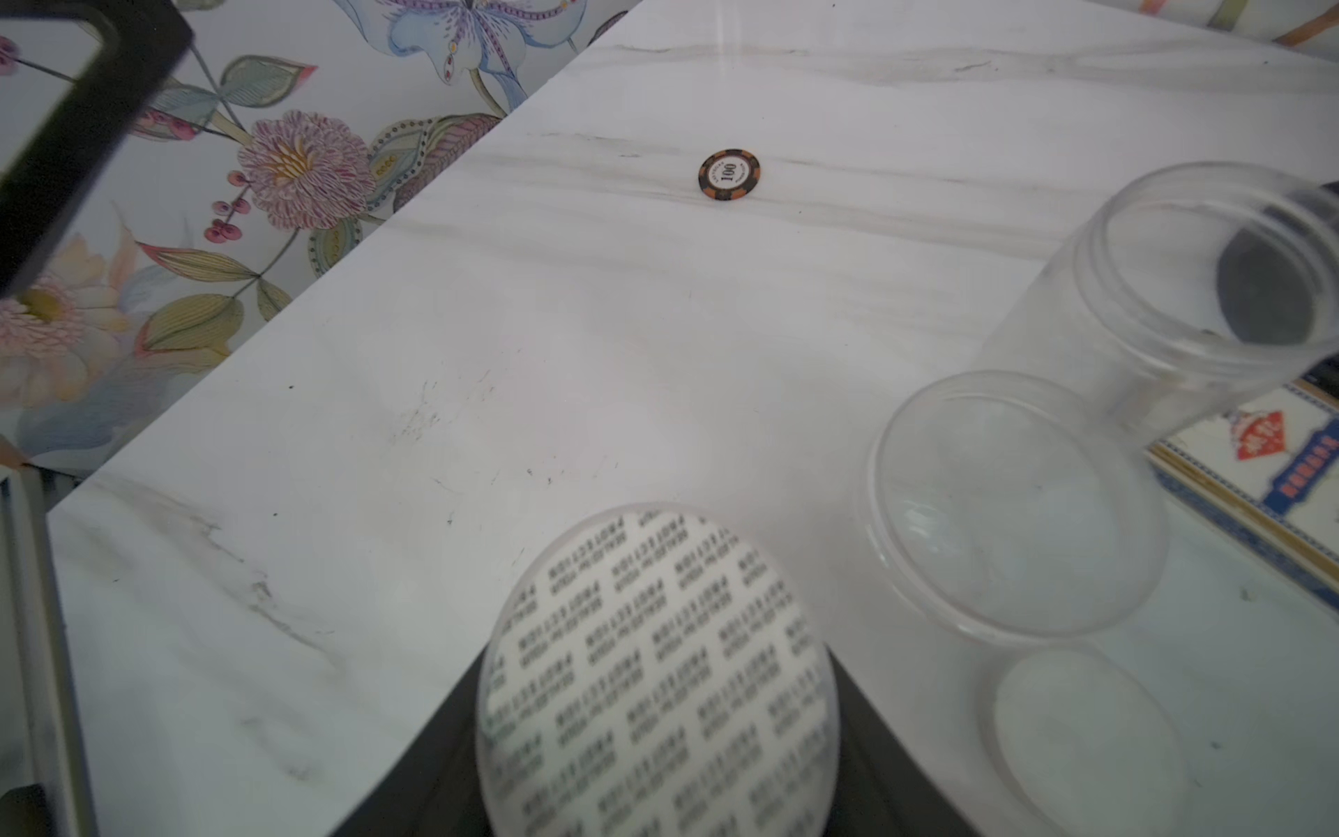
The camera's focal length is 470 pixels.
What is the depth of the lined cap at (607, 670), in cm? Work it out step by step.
True size: about 5.4 cm
Edge pixels: (482, 670), (833, 670)
Size in pixels = 833 - 482 = 351 px
Distance = focal length * true size / size in pixels = 470 * 5.4 / 351 = 7.2 cm
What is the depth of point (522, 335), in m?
0.289
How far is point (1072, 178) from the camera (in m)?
0.253
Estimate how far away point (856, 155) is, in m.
0.291
